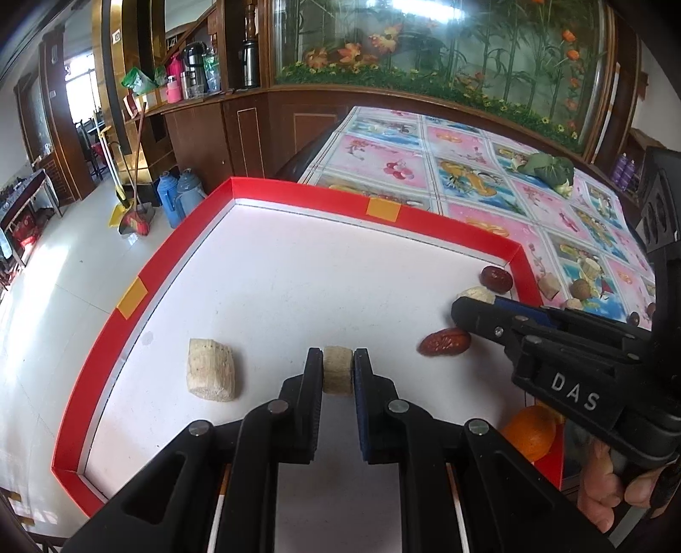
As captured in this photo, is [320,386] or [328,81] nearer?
[320,386]

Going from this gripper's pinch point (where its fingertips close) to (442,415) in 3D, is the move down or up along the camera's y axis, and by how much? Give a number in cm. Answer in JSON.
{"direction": "down", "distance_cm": 3.3}

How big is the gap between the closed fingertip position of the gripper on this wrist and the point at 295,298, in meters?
0.048

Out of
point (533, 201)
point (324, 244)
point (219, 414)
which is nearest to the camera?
point (219, 414)

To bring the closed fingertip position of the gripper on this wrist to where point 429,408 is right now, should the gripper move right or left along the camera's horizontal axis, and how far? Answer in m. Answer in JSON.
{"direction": "right", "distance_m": 0.048}

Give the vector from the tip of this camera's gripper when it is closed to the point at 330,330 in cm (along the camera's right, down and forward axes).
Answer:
(-0.4, -1.1, 1.7)

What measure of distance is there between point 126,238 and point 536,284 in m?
2.045

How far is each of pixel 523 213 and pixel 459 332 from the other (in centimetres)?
25.1

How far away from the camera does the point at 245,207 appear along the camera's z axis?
213 millimetres

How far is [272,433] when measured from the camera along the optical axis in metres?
0.066

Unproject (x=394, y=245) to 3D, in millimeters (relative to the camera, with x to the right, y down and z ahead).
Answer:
(44, -33, 198)

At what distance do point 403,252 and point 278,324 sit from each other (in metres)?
0.107

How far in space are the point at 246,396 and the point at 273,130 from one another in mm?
1423

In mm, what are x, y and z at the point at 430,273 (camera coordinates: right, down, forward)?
(68, -10, 183)

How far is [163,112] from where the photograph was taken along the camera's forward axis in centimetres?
96.8

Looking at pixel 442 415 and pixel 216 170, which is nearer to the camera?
pixel 442 415

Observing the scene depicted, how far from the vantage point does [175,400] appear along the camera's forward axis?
111mm

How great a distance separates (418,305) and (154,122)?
6.589 feet

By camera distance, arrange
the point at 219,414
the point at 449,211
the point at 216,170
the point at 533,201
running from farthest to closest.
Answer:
the point at 216,170 → the point at 533,201 → the point at 449,211 → the point at 219,414

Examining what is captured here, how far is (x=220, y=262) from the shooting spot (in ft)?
0.567

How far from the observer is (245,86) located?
1.044 metres

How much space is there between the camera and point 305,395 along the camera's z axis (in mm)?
84

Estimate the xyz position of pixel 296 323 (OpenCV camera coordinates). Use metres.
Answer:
(-0.024, 0.020, 0.148)

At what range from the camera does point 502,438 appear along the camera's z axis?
57 mm

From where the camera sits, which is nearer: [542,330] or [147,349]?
[542,330]

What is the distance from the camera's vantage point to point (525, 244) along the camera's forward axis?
22.9 centimetres

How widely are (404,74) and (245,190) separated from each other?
123.7 cm
